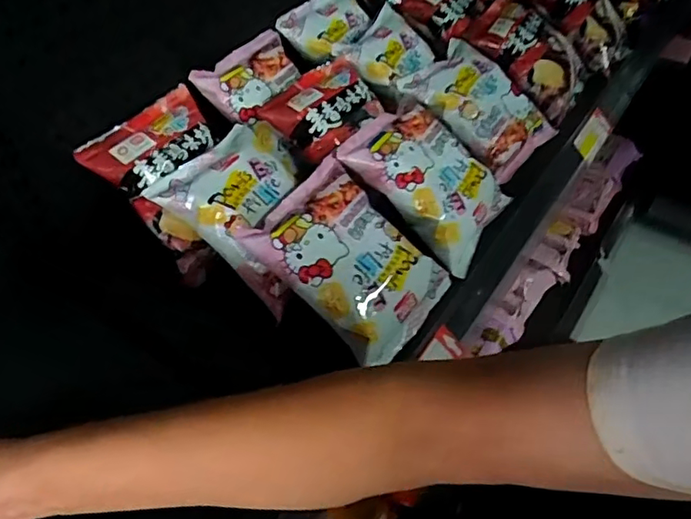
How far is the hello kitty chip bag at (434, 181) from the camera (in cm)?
60.1
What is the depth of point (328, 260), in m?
0.504
